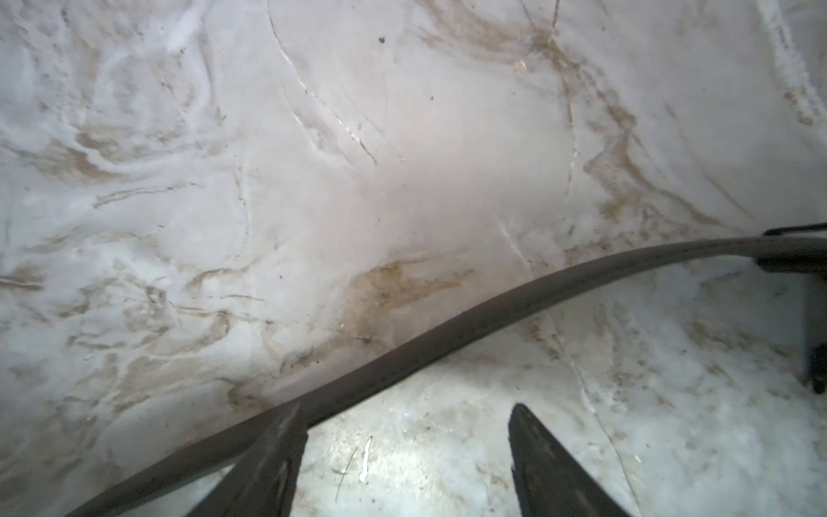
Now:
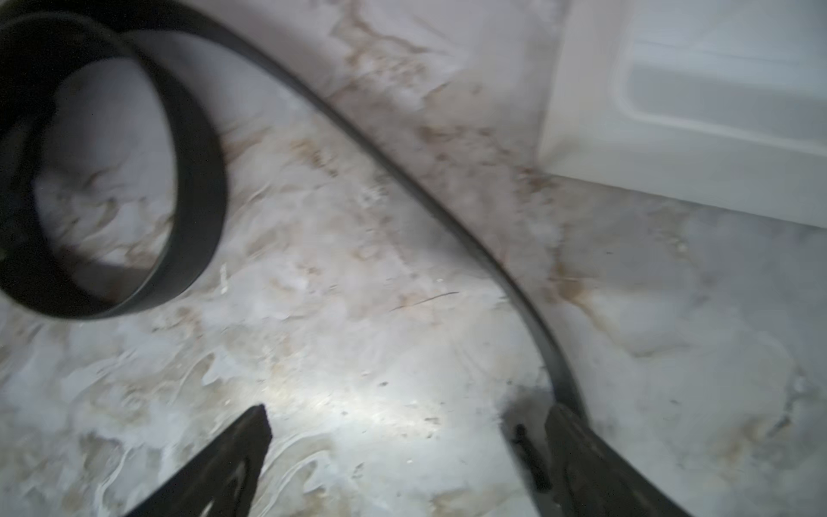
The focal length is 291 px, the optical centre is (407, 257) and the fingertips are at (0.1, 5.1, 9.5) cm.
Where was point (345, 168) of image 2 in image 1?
[572, 353]
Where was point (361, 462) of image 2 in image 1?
out of view
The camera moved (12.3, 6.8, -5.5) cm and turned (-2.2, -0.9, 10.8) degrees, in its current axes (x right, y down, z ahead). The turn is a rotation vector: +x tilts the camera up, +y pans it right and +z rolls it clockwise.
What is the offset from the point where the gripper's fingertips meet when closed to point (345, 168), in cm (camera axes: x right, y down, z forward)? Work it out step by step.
Same point in image 1: (572, 353)
Lens distortion: small
With the camera's turn undone = (572, 353) rotated by (2.2, 0.9, -10.8) degrees = (590, 309)
Disparity in x = 590 - 345 = 245 px
Pixels from centre = 590 - 407 = 183 px
Depth = (focal length · move right - pixels from centre · move ahead) / disparity = (291 · 12.3 - 183 · (-5.5)) / 245 = (3579.3 - (-1006.5)) / 245 = 4585.8 / 245 = 18.7 cm
Right of the camera ≈ -4.0 cm
Down from the camera ≈ -5.3 cm
From the fingertips = (right, down, depth) - fingertips = (-4.0, -5.3, 18.7) - (0.1, 5.1, 9.5) = (-4.1, -10.4, 9.2) cm
Between the fingers? no
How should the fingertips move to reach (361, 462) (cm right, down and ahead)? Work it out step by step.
Same point in image 1: out of view, so can't triangulate
Depth ≈ 18.6 cm
Right of the camera ≈ -2.9 cm
Down from the camera ≈ 12.3 cm
From the fingertips = (right, down, depth) - fingertips = (-2.9, 12.3, 18.6) - (0.1, 5.1, 9.5) = (-3.0, 7.2, 9.1) cm
Between the fingers? no
